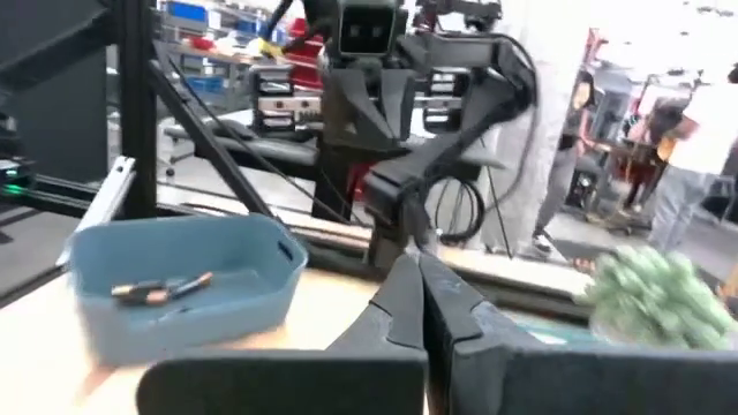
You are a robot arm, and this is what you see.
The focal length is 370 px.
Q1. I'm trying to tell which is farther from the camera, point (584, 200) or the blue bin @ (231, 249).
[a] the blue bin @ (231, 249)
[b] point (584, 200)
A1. b

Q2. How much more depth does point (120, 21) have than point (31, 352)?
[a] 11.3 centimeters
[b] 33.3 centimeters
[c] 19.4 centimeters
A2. a

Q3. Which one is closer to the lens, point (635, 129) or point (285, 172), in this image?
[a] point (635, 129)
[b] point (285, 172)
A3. b

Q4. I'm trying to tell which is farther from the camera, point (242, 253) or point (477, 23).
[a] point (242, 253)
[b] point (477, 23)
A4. b

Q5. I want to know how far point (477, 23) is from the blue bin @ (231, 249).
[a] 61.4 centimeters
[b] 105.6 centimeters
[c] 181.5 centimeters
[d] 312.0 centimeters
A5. b

